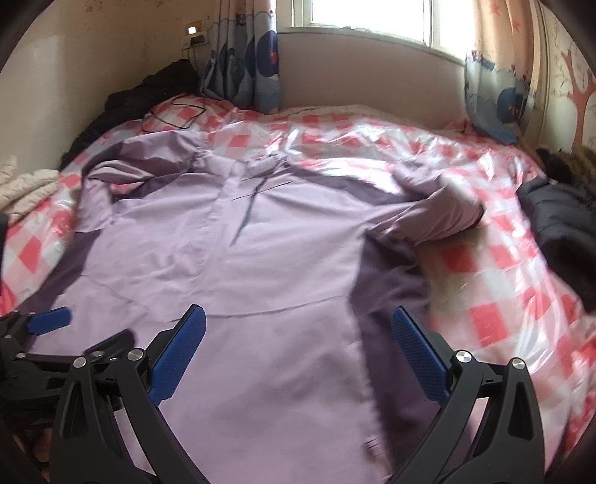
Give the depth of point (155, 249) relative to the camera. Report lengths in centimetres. 28.9
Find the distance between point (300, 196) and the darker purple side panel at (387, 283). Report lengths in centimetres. 21.2
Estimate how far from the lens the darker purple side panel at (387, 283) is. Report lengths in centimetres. 22.7
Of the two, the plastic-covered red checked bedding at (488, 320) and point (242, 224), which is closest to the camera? plastic-covered red checked bedding at (488, 320)
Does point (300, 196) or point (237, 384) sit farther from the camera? point (300, 196)
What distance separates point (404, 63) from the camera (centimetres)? 69.8
